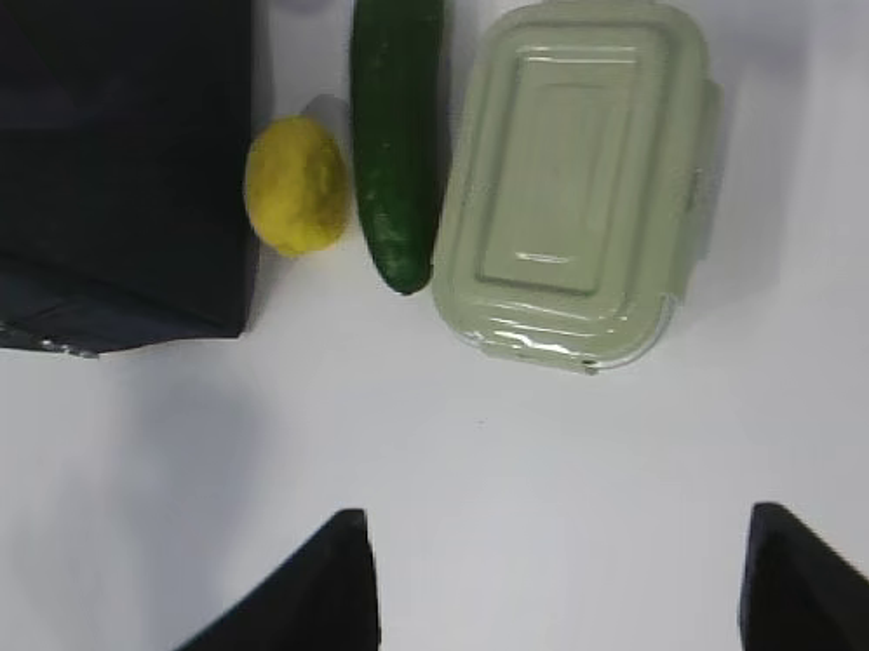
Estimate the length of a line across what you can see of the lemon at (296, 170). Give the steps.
Physical size ~ 6.9 cm
Edges: (296, 115), (296, 256)
Size in pixels = 256 - 115 = 141 px
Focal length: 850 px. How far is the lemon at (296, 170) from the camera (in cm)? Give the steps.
Depth = focal length * physical size / size in pixels = 850 * 6.9 / 141 = 41.6 cm
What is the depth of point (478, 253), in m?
0.34
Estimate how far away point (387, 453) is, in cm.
42.4
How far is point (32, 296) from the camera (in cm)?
36.9
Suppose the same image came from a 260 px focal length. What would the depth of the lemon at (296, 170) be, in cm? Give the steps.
Depth = focal length * physical size / size in pixels = 260 * 6.9 / 141 = 12.7 cm
